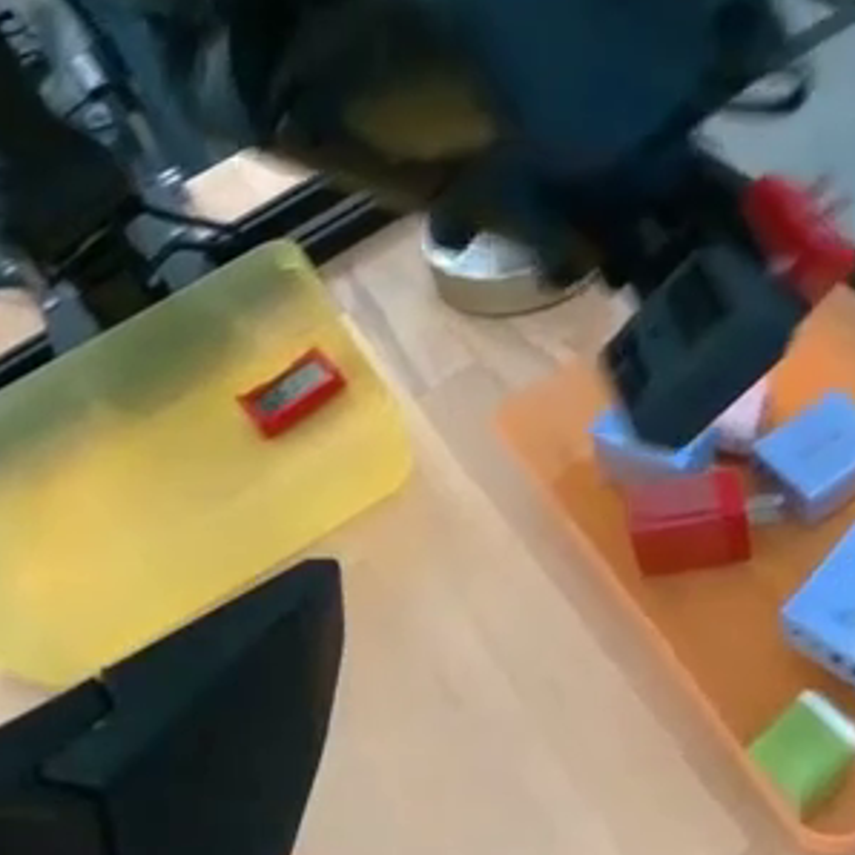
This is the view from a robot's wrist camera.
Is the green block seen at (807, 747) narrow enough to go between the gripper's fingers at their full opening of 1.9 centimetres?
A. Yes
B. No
B
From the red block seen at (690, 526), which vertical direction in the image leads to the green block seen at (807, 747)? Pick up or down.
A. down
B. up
A
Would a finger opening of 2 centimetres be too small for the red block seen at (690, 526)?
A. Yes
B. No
A
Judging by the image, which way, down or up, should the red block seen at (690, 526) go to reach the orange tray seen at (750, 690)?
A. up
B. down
B
